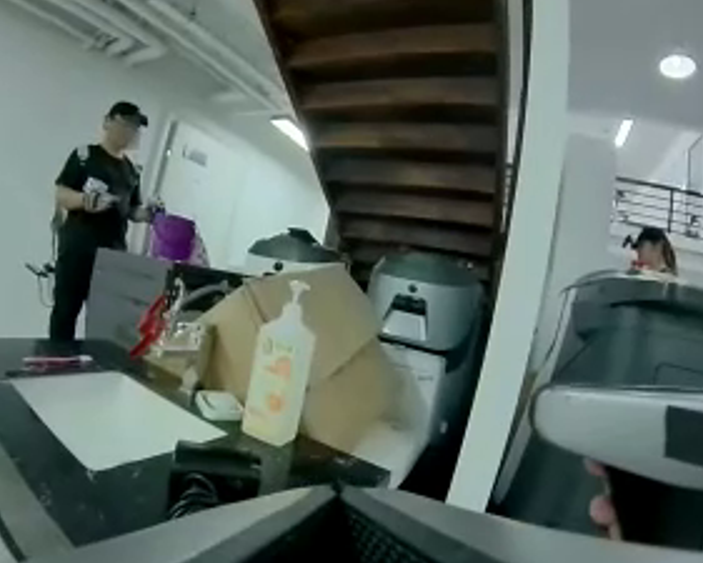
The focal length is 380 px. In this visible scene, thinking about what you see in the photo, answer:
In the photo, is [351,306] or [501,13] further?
[501,13]

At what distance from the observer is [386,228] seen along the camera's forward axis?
2961 millimetres

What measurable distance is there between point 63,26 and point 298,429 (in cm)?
291.3

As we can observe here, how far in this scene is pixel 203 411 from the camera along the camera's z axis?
0.732 metres

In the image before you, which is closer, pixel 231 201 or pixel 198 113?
pixel 198 113

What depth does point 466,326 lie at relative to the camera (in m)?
1.737

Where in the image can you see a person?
[96,216]

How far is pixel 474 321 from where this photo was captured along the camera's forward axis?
1794mm

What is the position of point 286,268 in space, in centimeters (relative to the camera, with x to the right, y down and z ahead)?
(-33.5, -6.7, 192.6)

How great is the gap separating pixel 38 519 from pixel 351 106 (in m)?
2.294

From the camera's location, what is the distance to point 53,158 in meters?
2.118

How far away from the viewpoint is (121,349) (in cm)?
106.5

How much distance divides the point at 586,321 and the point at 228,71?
292.1 centimetres

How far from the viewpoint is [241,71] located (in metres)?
2.744

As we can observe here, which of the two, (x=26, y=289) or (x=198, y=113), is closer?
(x=26, y=289)

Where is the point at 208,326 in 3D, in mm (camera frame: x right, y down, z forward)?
(-334, 103, 845)

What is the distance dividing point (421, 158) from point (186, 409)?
2.126 m

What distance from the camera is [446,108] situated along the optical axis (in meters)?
1.962
